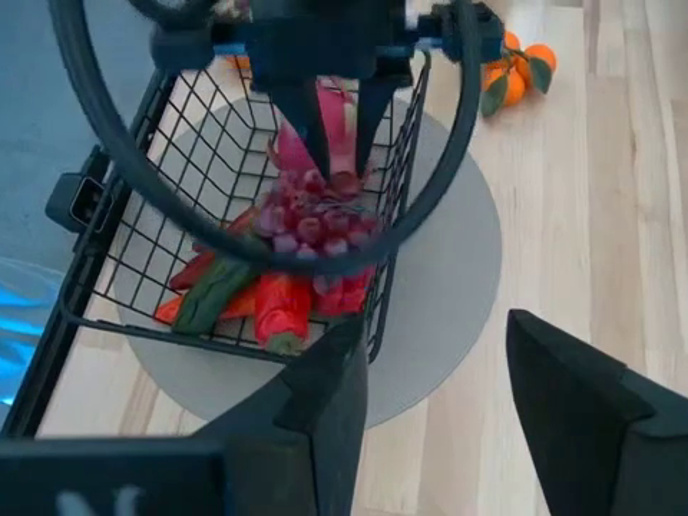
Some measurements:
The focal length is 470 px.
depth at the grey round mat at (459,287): 0.43 m
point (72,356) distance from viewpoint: 0.45 m
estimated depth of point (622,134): 0.48 m
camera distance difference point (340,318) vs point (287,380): 0.35 m
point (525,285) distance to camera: 0.42 m
